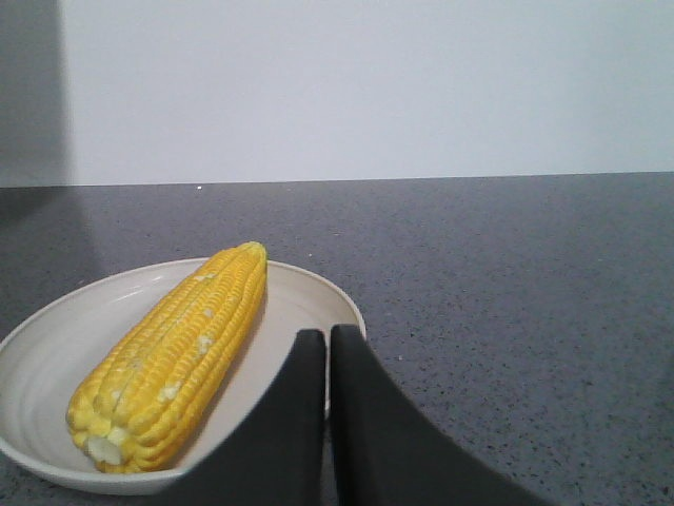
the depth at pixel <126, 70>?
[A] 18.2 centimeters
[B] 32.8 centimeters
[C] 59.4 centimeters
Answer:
C
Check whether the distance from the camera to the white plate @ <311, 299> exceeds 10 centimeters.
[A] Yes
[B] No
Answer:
A
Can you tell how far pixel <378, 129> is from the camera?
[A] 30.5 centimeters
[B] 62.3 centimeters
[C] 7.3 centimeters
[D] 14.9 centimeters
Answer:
B
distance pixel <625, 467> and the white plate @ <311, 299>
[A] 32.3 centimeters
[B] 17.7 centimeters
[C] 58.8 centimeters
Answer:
B
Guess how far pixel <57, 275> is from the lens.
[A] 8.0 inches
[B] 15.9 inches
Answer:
B
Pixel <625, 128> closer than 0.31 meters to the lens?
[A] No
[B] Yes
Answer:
A
